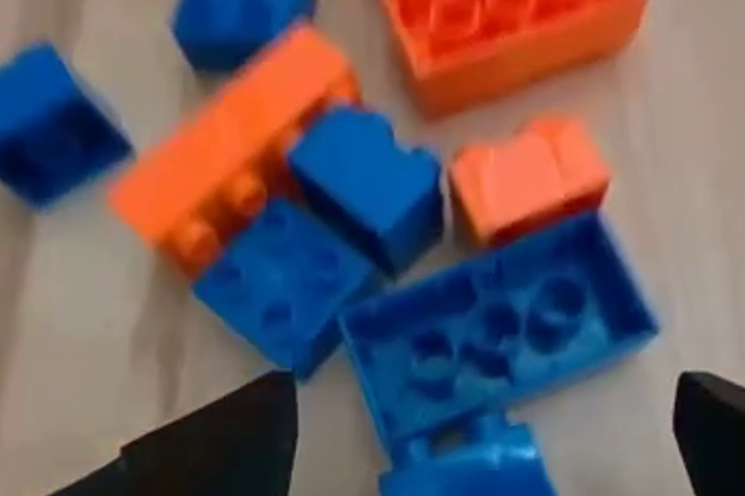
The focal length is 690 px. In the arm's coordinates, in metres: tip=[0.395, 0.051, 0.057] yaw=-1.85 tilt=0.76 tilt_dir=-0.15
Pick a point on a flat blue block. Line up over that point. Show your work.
Flat blue block: pixel (497, 335)
Spot straight below the gripper: (507, 426)
Gap right in the picture ≈ -0.001 m
Gap up in the picture ≈ 0.022 m
Picture right, in the arm's axes = (cos(yaw), sin(yaw)) = (cos(-1.85), sin(-1.85)) = (-0.276, -0.961)
Picture up, in the arm's axes = (-sin(yaw), cos(yaw)) = (0.961, -0.276)
Move = gap right * picture right + gap up * picture up = -0.001 * (-0.276, -0.961) + 0.022 * (0.961, -0.276) = (0.021, -0.005) m
Goal = tip + move = (0.395, 0.051) + (0.021, -0.005) = (0.416, 0.046) m
Distance to move = sqrt(0.021^2 + (-0.005)^2) = 0.022 m
Lined up before the move (within 0.02 m)? 0.022 >= 0.02, so no
